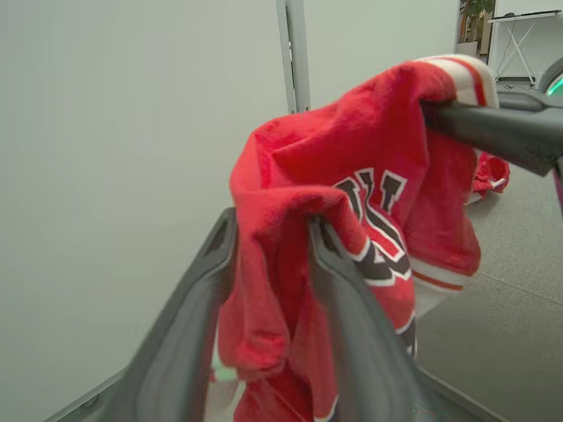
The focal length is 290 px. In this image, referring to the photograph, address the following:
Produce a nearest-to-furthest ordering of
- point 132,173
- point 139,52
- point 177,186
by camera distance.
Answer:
1. point 139,52
2. point 132,173
3. point 177,186

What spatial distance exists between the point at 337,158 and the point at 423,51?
1248 millimetres

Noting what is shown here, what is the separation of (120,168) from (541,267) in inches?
26.14

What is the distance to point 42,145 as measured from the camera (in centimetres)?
40.6

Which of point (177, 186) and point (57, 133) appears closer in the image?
point (57, 133)

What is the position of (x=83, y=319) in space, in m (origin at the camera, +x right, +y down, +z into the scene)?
(-0.383, 0.211, 0.526)

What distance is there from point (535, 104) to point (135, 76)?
0.53 m

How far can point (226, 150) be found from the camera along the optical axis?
64.3 cm

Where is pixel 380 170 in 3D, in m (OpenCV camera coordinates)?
(0.047, -0.019, 0.139)

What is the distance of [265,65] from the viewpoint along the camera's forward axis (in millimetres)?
650

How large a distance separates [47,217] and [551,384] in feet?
2.49

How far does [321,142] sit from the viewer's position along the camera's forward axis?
5.05 inches

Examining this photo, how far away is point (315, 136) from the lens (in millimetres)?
128

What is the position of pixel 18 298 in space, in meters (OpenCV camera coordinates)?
(-0.441, 0.149, 0.440)

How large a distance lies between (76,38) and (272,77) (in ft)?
1.34

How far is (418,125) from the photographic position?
0.422 ft

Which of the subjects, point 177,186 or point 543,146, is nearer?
point 543,146

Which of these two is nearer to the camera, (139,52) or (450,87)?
(450,87)

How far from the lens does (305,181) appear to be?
0.13 meters

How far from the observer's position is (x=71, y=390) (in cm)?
54.9

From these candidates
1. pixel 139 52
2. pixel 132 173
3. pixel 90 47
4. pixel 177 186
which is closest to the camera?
pixel 90 47

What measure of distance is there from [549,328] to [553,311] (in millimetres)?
21

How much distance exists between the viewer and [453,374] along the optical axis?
0.47 m
